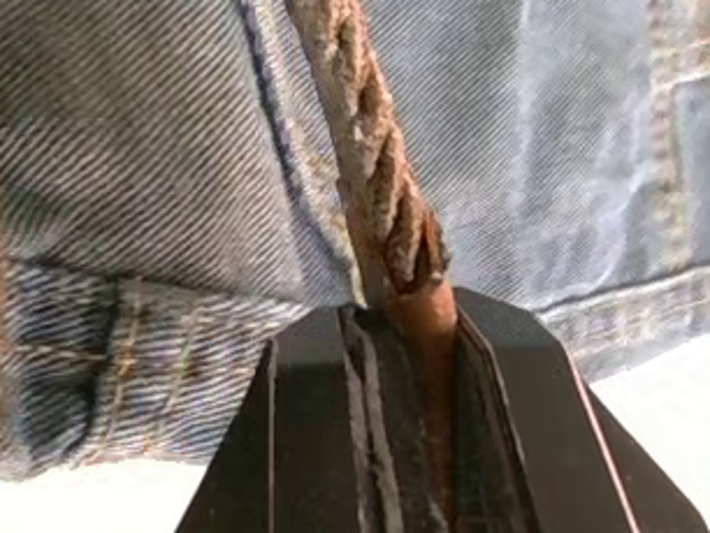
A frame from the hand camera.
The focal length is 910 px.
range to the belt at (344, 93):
83 mm
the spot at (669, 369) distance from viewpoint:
219 mm
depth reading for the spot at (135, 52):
118 mm
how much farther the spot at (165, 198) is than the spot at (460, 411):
36 mm
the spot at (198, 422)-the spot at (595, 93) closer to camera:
the spot at (198, 422)
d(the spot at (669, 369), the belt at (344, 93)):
161 mm
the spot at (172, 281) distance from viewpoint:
115 mm
